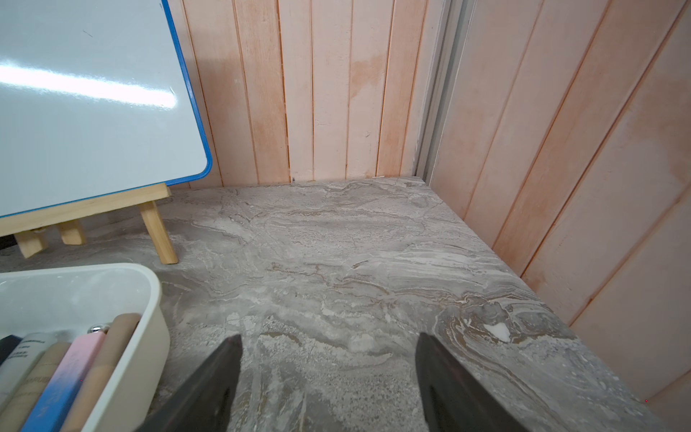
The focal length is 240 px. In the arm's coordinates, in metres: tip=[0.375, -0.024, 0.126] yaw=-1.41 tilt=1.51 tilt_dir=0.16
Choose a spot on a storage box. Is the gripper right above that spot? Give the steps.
Storage box: pixel (68, 299)
Going straight down, the gripper lands: below the image
Offset right in the image ≈ -0.235 m
Offset up in the image ≈ 0.087 m
Image right, in the arm's axes = (cos(yaw), sin(yaw)) = (cos(-1.41), sin(-1.41)) = (0.160, -0.987)
Image up, in the arm's axes = (-sin(yaw), cos(yaw)) = (0.987, 0.160)
Move = offset right × image right + offset up × image up = -0.235 × (0.160, -0.987) + 0.087 × (0.987, 0.160) = (0.048, 0.246) m
Target = tip + move = (0.375, -0.024) + (0.048, 0.246) = (0.423, 0.222) m
Length of the move = √(0.048² + 0.246²) = 0.251 m
Lined up (within 0.02 m)? 0.251 ≥ 0.02, so no
